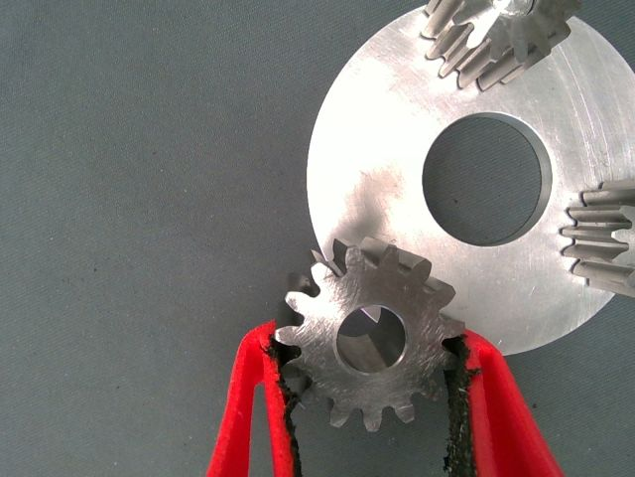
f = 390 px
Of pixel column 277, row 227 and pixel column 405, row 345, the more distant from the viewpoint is pixel column 277, row 227.
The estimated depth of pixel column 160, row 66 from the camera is 14.2 cm.
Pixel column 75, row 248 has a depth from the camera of 14.5 cm.
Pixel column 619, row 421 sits 16.0 cm from the camera.
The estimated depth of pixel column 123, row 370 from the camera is 14.9 cm.
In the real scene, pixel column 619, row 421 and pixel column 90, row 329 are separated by 21.8 cm, point to point.
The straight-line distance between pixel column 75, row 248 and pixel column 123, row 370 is 5.0 cm.
